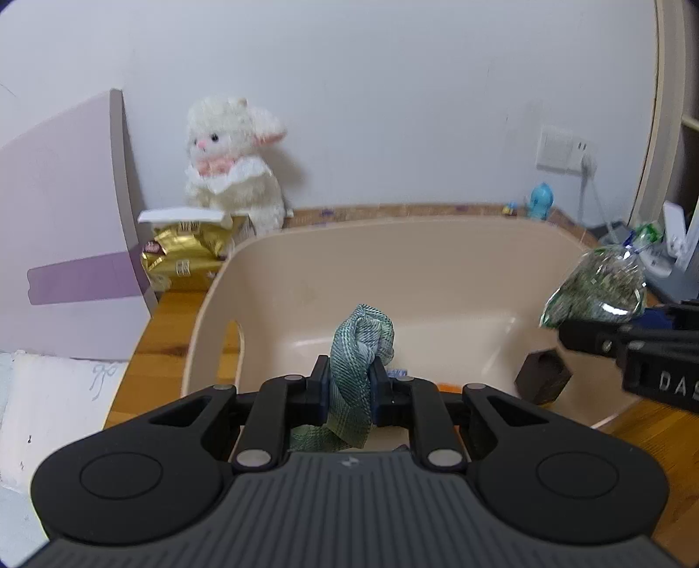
- The tub seen at (437, 245) is how far from the camera?
- Approximately 28.7 cm.
- Depth to the gold packet seen at (187, 258), please.
- Approximately 37.7 cm.
- Work out how far the cloth seen at (360, 350) is from the camera's viewpoint.
- Approximately 14.0 cm.
- How far away from the viewer does the plush lamb seen at (231, 166) sit?
- Approximately 41.8 cm.
- Guess how far the point at (441, 277) is from the lens.
- Approximately 30.5 cm.
- Find the distance between the point at (300, 416) and the camera.
- Approximately 9.9 cm.
- The dark block seen at (542, 376) is how far from the camera?
- Approximately 22.3 cm.
